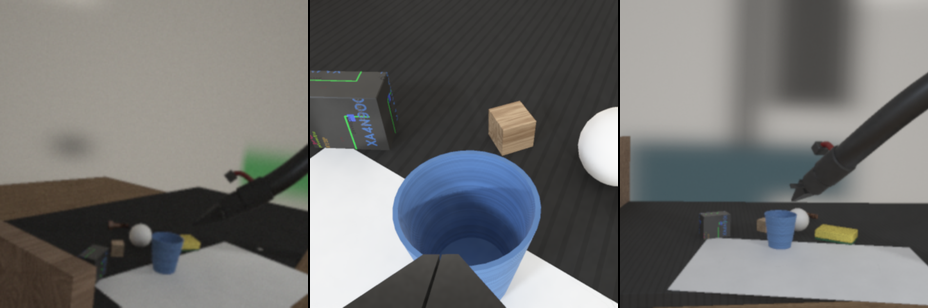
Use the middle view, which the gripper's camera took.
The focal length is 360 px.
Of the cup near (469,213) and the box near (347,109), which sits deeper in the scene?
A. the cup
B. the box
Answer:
B
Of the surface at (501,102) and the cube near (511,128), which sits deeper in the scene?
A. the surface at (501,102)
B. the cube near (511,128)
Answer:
A
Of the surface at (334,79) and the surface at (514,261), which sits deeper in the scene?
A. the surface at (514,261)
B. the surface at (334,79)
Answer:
B
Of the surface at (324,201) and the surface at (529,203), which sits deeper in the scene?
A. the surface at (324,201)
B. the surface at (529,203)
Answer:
A
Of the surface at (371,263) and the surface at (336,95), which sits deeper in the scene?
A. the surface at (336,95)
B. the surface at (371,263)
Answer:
A
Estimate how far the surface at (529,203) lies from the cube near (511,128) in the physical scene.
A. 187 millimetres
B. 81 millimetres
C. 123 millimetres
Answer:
C
